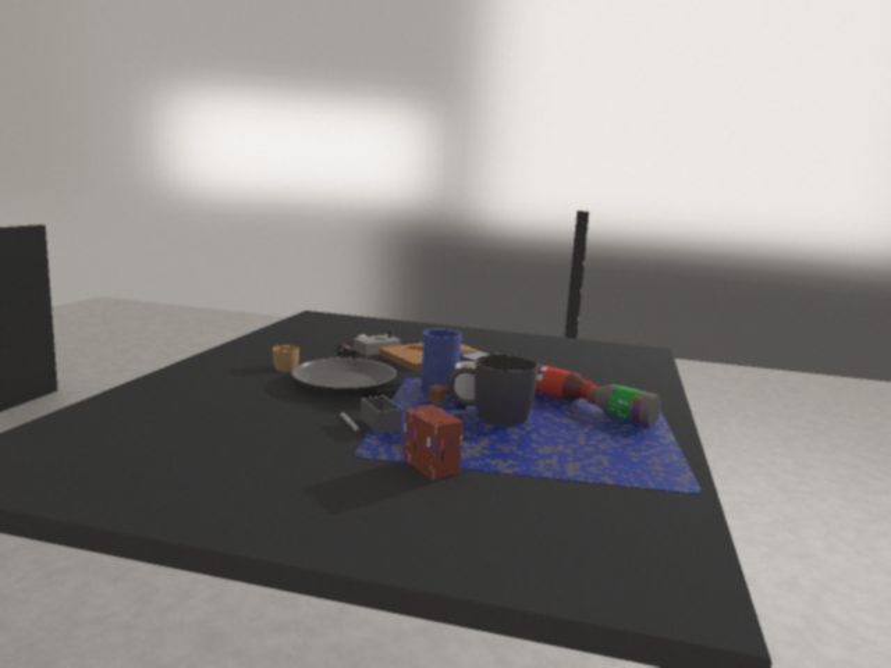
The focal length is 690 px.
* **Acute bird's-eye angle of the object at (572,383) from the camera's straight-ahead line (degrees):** 54 degrees
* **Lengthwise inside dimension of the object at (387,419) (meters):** 0.061 m
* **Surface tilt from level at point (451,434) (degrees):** 90 degrees
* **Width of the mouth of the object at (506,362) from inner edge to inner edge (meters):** 0.094 m
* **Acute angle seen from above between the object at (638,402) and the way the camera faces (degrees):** 52 degrees
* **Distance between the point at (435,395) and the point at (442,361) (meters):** 0.063 m
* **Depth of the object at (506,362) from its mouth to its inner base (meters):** 0.084 m
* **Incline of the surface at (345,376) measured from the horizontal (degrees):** 2 degrees
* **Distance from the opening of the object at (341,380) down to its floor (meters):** 0.018 m
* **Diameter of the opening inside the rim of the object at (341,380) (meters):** 0.173 m
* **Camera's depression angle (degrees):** 13 degrees
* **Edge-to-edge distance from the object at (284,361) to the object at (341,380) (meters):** 0.031 m
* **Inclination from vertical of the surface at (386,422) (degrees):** 0 degrees
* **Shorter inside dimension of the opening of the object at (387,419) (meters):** 0.034 m
